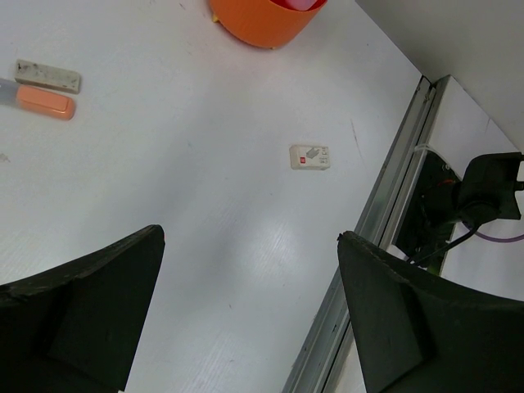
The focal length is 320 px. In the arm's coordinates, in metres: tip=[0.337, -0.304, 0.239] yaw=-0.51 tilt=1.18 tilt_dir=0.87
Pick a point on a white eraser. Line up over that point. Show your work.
White eraser: at (306, 155)
Going straight down, the gripper lands at: (167, 261)
Gap right in the picture ≈ 0.168 m
Gap up in the picture ≈ 0.147 m
Picture right, in the arm's axes = (cos(yaw), sin(yaw)) = (cos(-0.51), sin(-0.51)) = (0.873, -0.488)
Picture up, in the arm's axes = (-sin(yaw), cos(yaw)) = (0.488, 0.873)
Move = gap right × picture right + gap up × picture up = 0.168 × (0.873, -0.488) + 0.147 × (0.488, 0.873) = (0.218, 0.046) m
Goal = tip + move = (0.337, -0.304) + (0.218, 0.046) = (0.555, -0.258) m
Distance to move = √(0.218² + 0.046²) = 0.223 m
Lined up already (within 0.02 m)? 0.223 ≥ 0.02, so no
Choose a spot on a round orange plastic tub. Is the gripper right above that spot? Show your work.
Round orange plastic tub: at (263, 24)
Going straight down, the gripper lands at: (167, 261)
Gap right in the picture ≈ 0.074 m
Gap up in the picture ≈ 0.276 m
Picture right, in the arm's axes = (cos(yaw), sin(yaw)) = (cos(-0.51), sin(-0.51)) = (0.873, -0.488)
Picture up, in the arm's axes = (-sin(yaw), cos(yaw)) = (0.488, 0.873)
Move = gap right × picture right + gap up × picture up = 0.074 × (0.873, -0.488) + 0.276 × (0.488, 0.873) = (0.199, 0.205) m
Goal = tip + move = (0.337, -0.304) + (0.199, 0.205) = (0.536, -0.099) m
Distance to move = √(0.199² + 0.205²) = 0.286 m
Lined up (within 0.02 m)? 0.286 ≥ 0.02, so no
